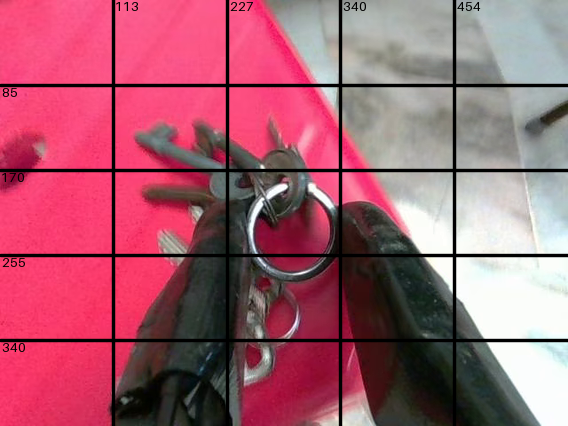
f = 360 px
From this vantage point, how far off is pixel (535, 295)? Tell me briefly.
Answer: 51.4 centimeters.
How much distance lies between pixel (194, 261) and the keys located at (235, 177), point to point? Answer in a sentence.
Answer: My estimate is 5.2 centimeters.
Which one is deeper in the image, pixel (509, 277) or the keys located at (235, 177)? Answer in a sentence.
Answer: I think pixel (509, 277).
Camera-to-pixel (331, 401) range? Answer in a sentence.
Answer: The depth is 9.3 centimeters.
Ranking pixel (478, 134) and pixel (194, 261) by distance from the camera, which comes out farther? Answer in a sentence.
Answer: That would be pixel (478, 134).
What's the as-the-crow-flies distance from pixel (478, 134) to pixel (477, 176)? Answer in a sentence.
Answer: I get 8.9 centimeters.
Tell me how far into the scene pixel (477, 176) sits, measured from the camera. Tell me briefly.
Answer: 60.6 centimeters or so.
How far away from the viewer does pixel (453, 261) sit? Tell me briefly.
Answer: 55.1 centimeters.
